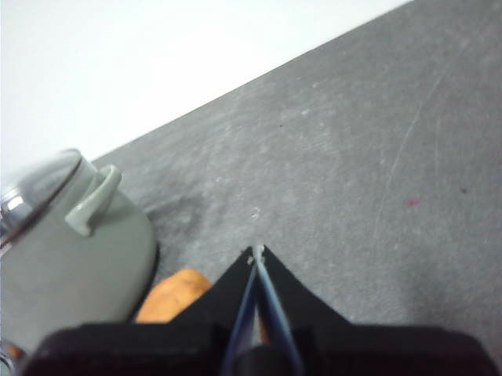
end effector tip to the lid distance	0.40 meters
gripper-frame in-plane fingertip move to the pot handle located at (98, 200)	left 0.13 meters, down 0.05 meters
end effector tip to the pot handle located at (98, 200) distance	0.21 meters
